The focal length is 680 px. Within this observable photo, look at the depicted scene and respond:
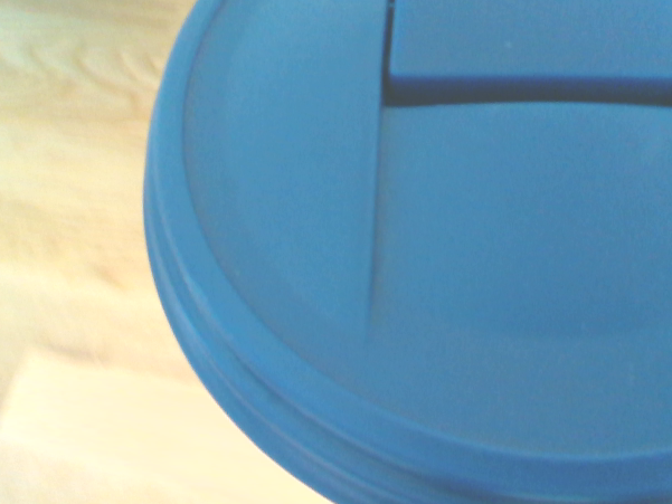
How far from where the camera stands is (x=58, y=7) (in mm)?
513

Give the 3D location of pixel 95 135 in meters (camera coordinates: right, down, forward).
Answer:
(-0.168, -0.081, 0.474)

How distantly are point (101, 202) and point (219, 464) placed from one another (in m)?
0.190

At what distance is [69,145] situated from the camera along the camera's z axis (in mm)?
473

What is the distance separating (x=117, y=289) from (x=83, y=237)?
46 millimetres

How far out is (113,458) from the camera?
1.313ft

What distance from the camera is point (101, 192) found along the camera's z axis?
0.459m

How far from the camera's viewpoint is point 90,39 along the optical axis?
501 mm

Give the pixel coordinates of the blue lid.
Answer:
[442, 258]

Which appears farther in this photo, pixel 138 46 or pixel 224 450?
pixel 138 46

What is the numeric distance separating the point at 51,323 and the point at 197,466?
5.18 inches

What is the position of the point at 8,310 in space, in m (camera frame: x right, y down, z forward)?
(-0.210, 0.037, 0.437)

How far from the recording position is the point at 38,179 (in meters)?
0.467

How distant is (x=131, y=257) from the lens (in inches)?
17.39

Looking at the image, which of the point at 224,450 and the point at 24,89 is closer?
the point at 224,450

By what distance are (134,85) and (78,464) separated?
0.845 feet

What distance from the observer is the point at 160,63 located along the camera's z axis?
490 mm
